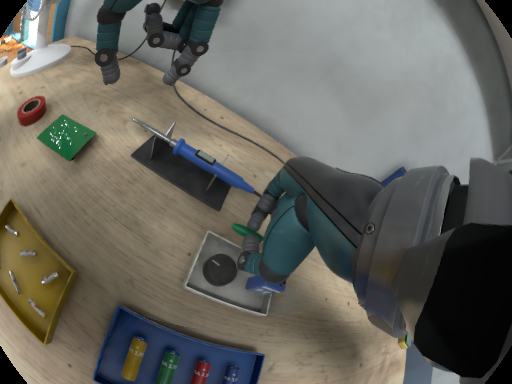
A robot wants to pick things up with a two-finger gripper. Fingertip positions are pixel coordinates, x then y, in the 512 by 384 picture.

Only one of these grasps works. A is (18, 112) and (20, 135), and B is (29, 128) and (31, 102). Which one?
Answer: B

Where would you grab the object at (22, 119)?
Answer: [[14, 124], [50, 103]]

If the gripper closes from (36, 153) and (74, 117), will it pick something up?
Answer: Yes

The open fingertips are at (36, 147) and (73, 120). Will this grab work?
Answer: Yes

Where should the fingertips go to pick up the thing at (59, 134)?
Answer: [[47, 159], [83, 124]]

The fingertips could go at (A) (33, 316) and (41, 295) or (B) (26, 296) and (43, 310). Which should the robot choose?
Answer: A

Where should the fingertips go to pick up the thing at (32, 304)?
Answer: [[35, 316], [44, 301]]

